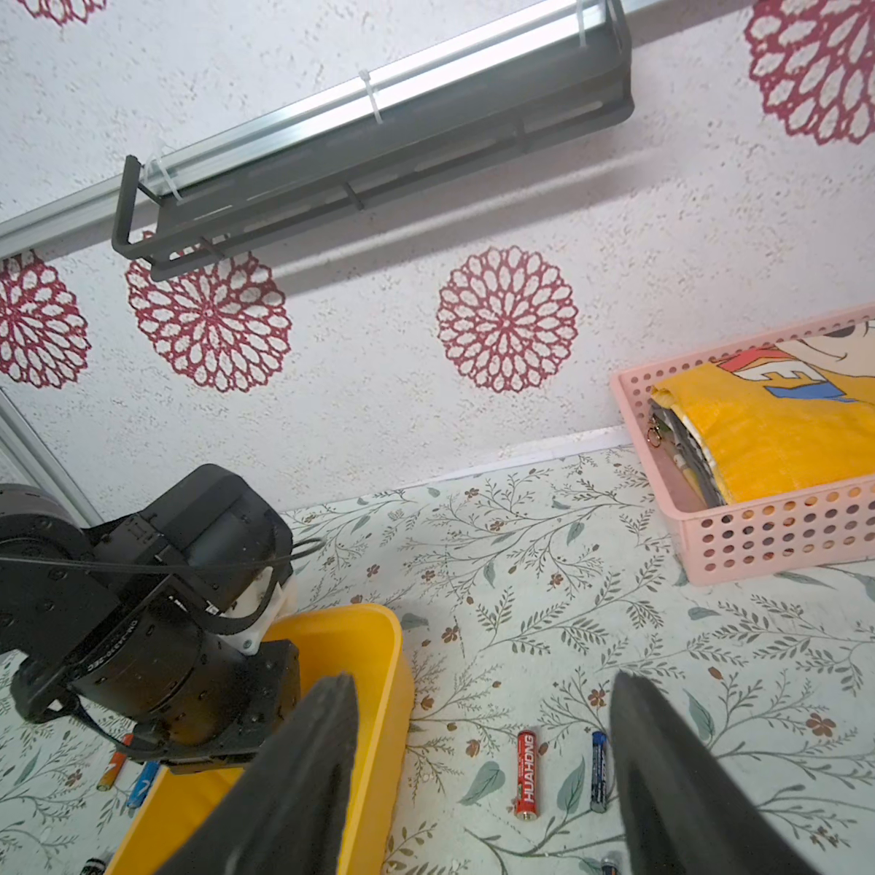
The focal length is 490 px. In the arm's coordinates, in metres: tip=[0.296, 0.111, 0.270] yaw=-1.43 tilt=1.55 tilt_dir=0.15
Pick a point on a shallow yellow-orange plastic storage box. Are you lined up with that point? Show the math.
Shallow yellow-orange plastic storage box: pixel (344, 639)
Going straight down, the gripper lands: below the image
Error right in the image ≈ -0.202 m
Error up in the image ≈ 0.238 m
Image right, in the arm's axes = (cos(yaw), sin(yaw)) = (cos(-1.43), sin(-1.43)) = (0.140, -0.990)
Image up, in the arm's axes = (-sin(yaw), cos(yaw)) = (0.990, 0.140)
Move = error right · image right + error up · image up = -0.202 · (0.140, -0.990) + 0.238 · (0.990, 0.140) = (0.207, 0.233) m
New position = tip + move = (0.296, 0.111) + (0.207, 0.233) = (0.503, 0.344) m
Length of the move = √(0.207² + 0.233²) = 0.312 m
Lined up (within 0.02 m)? 0.312 ≥ 0.02, so no
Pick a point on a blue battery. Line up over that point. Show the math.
Blue battery: pixel (597, 739)
Going straight down, the gripper lands: below the image
Error right in the image ≈ -0.005 m
Error up in the image ≈ 0.142 m
Image right, in the arm's axes = (cos(yaw), sin(yaw)) = (cos(-1.43), sin(-1.43)) = (0.140, -0.990)
Image up, in the arm's axes = (-sin(yaw), cos(yaw)) = (0.990, 0.140)
Move = error right · image right + error up · image up = -0.005 · (0.140, -0.990) + 0.142 · (0.990, 0.140) = (0.140, 0.025) m
New position = tip + move = (0.296, 0.111) + (0.140, 0.025) = (0.436, 0.136) m
Length of the move = √(0.140² + 0.025²) = 0.142 m
Lined up before moving (within 0.02 m)? 0.142 ≥ 0.02, so no
